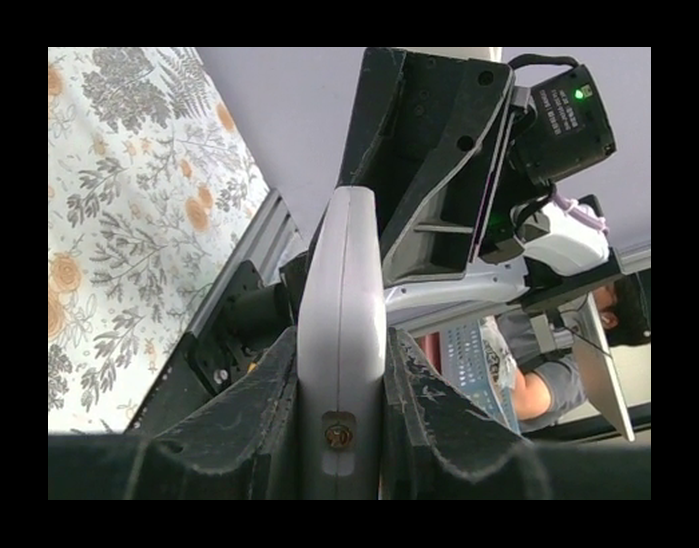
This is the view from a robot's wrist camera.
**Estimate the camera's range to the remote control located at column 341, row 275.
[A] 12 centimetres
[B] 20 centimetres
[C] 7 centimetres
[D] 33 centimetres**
A

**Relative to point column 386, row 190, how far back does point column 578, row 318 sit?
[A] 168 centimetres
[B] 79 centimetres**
B

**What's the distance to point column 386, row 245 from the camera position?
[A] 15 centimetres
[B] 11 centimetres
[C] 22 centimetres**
C

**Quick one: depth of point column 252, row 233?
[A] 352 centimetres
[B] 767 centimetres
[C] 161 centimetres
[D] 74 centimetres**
D

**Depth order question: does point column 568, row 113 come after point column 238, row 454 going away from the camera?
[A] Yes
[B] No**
A

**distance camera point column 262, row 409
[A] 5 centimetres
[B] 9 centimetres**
B

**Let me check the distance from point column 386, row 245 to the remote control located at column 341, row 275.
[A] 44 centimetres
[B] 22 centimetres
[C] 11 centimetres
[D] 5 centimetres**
C

